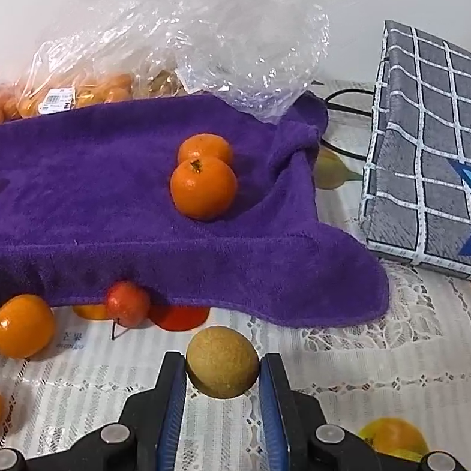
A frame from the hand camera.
### Judging by the image, how wide do you think the small red fruit at pixel (126, 302) is? Reply in plain English.
A grasp on the small red fruit at pixel (126, 302) requires a jaw opening of about 24 mm.

### I'd like the distance from the camera to the small red fruit at pixel (126, 302). Reply in plain English.
Relative to the camera, the small red fruit at pixel (126, 302) sits at a depth of 181 mm.

